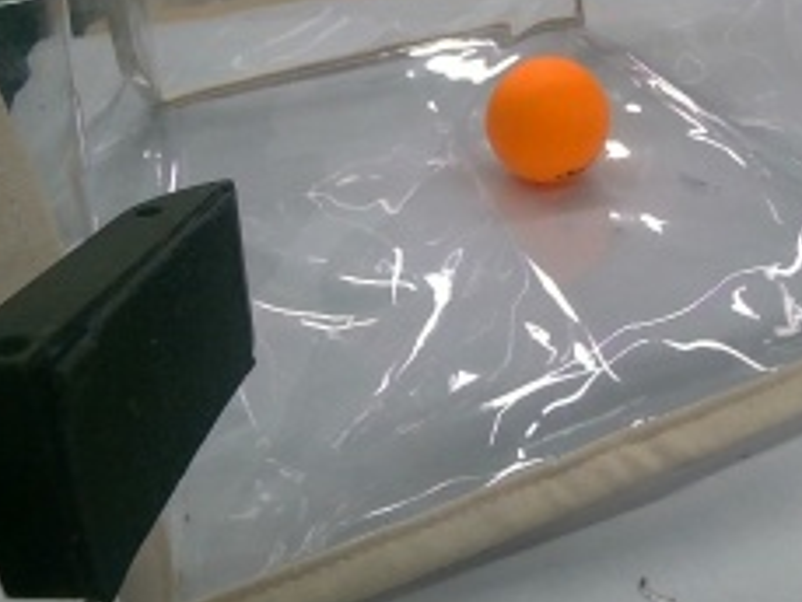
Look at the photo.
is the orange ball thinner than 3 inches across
Yes
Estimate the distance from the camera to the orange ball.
Roughly 9.5 inches from the viewpoint.
